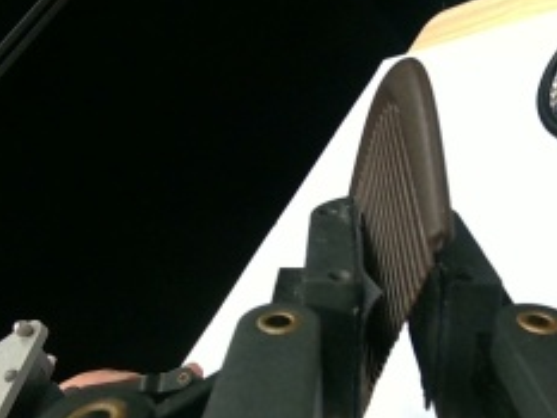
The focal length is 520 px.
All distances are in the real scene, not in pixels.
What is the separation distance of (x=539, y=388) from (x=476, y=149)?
351 millimetres

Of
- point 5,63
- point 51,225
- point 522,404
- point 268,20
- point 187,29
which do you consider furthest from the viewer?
point 268,20

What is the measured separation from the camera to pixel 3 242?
1.113 m

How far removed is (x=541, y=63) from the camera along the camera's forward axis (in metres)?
0.379

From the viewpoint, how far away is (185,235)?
4.209ft

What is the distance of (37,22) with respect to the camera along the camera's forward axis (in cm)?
108.2

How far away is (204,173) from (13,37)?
1.556ft

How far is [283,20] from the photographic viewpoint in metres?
1.358

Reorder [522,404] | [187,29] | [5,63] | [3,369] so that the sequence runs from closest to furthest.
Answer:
1. [522,404]
2. [3,369]
3. [5,63]
4. [187,29]

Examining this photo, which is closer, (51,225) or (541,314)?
(541,314)

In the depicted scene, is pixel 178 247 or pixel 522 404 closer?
pixel 522 404

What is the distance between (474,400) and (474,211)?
285 mm

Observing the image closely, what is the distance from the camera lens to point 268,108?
53.55 inches

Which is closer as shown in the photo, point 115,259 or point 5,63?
point 5,63

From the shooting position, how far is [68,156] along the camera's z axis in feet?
3.766

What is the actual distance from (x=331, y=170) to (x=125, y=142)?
30.07 inches

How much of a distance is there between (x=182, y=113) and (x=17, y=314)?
1.827 feet

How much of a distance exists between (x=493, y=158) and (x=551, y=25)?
13.8 cm

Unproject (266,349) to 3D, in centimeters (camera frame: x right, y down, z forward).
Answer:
(-0.1, 1.8, 6.7)

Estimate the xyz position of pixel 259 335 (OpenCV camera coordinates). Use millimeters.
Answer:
(-2, 17, 70)

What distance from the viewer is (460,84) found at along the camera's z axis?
0.453m

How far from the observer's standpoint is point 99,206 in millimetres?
1187

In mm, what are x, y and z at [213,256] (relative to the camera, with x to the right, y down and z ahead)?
(-157, 119, 1323)
